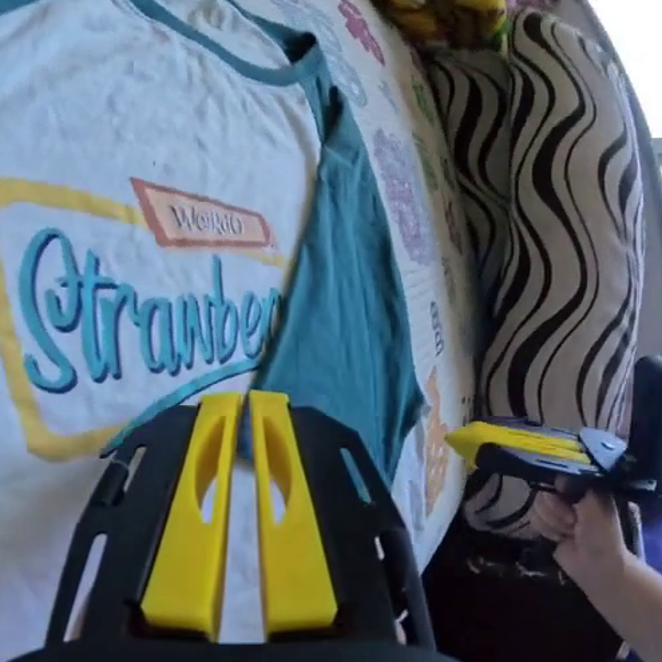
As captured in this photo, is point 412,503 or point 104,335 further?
point 412,503

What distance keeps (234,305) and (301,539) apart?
14.1 cm

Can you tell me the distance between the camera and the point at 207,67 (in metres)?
0.200

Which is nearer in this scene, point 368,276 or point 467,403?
point 368,276

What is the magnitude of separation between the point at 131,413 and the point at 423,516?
1.215 feet

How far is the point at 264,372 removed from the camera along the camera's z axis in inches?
7.95

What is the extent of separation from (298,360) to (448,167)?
733mm

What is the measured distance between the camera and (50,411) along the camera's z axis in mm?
105

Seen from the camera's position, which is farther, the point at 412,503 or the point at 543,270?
the point at 543,270

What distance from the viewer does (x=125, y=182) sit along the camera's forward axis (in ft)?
0.476

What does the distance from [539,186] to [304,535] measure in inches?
30.85

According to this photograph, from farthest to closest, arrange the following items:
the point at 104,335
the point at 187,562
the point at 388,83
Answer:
the point at 388,83 > the point at 104,335 > the point at 187,562

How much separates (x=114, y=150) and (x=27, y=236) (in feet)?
0.198

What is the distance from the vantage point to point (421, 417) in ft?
1.318

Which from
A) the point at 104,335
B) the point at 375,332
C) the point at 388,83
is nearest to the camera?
the point at 104,335

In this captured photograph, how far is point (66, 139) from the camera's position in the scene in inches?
4.83

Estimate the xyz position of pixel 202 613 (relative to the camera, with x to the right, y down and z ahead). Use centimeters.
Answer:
(-2.1, 4.9, 5.1)

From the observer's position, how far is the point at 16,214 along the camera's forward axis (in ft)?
0.339

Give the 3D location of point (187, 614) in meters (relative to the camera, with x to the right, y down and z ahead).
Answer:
(-0.023, 0.050, 0.050)

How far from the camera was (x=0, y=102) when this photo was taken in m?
0.098

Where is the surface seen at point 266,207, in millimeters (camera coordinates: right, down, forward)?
(-37, -76, 224)

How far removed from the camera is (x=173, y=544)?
6.3 cm

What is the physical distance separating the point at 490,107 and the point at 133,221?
95.4 cm
